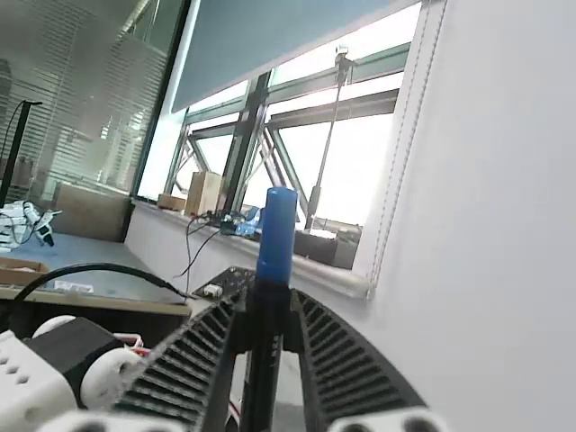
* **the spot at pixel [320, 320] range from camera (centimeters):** 11
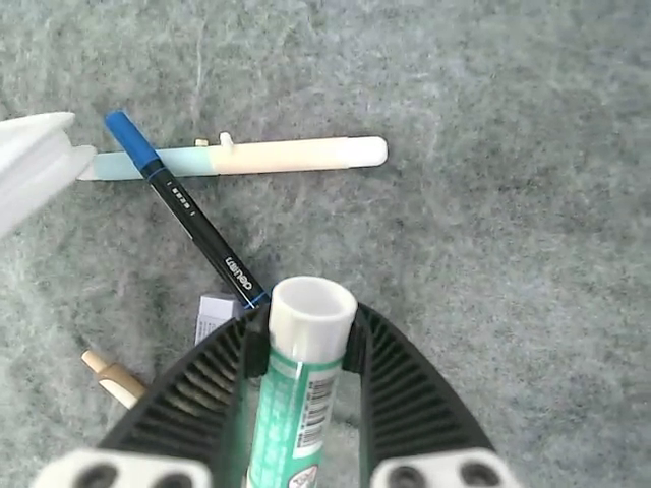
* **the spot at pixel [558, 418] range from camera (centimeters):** 18
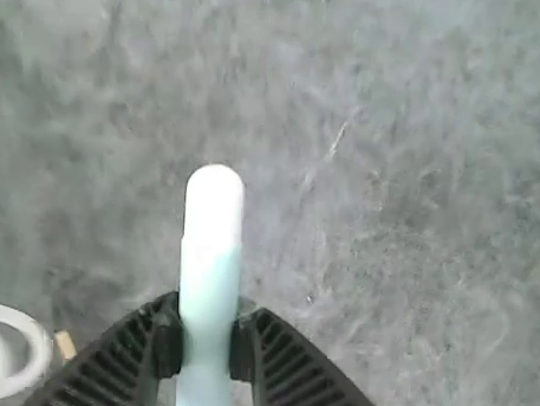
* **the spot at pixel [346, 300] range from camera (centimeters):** 23
